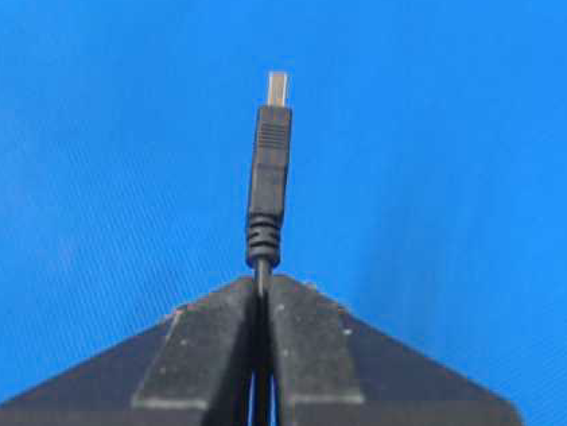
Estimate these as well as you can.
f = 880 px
[INFO] depth of the surface at (509,33): 28 cm
[INFO] sensor-to-surface at (336,68) distance: 26 cm
[INFO] distance from camera to the surface at (93,138): 24 cm
[INFO] the surface at (432,252) camera range: 23 cm
[INFO] spatial distance the surface at (283,38) to the surface at (509,33): 7 cm
[INFO] the surface at (93,138) → the surface at (432,252) length: 10 cm
